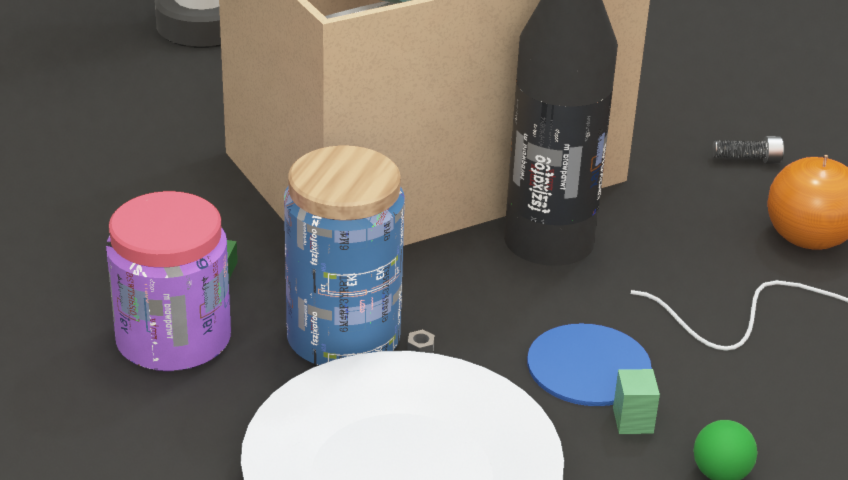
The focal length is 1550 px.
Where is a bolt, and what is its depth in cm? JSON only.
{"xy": [751, 149], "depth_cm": 140.4}
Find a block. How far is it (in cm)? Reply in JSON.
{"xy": [636, 401], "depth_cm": 108.7}
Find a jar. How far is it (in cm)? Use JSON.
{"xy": [343, 253], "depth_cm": 108.5}
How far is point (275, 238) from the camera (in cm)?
128.9
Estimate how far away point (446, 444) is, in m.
1.08
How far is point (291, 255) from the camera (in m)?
1.11
